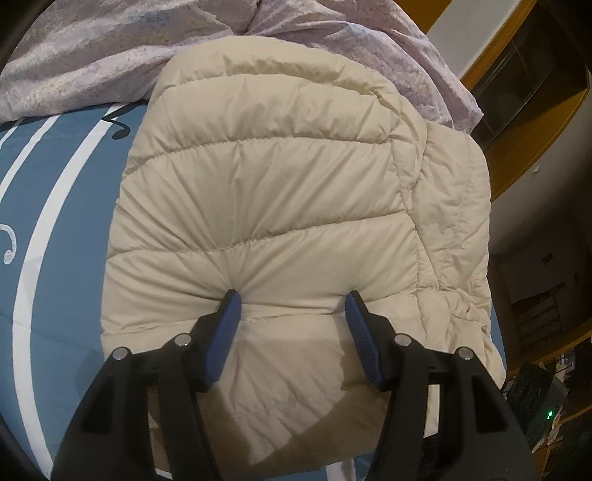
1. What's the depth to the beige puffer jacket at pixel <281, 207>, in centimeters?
Its depth is about 9.3 cm.
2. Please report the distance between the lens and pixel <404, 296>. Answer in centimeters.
About 10.9 cm.
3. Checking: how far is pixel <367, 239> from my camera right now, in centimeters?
Looks like 10.0 cm.
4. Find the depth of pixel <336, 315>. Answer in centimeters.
Maybe 10.6 cm.
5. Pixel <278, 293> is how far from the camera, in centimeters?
About 10.0 cm.
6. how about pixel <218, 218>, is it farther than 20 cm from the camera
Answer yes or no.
no
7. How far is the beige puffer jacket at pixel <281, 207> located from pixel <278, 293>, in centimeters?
The distance is about 3.8 cm.
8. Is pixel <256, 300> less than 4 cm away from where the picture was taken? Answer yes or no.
no
